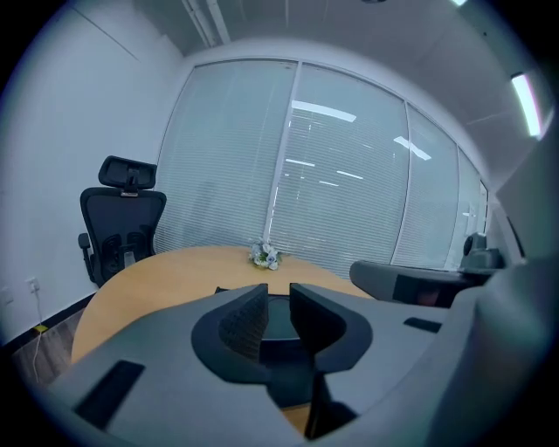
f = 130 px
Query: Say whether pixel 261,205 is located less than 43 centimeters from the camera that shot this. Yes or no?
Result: No
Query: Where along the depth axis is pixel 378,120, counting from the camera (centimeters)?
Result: 72.3 centimeters
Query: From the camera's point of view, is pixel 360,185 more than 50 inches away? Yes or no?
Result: No
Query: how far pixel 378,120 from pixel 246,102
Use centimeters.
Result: 101.2 centimeters
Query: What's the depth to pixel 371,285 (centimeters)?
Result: 8.2 centimeters
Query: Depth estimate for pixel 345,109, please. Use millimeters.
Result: 726 millimeters
